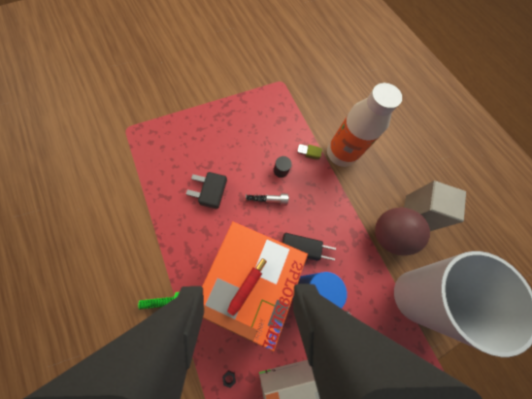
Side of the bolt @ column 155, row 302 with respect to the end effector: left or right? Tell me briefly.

Left, as far as I can tell.

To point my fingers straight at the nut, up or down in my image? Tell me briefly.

Camera frame says down.

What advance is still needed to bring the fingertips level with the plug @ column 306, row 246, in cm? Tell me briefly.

Roughly 18.5 centimetres ahead of the tips.

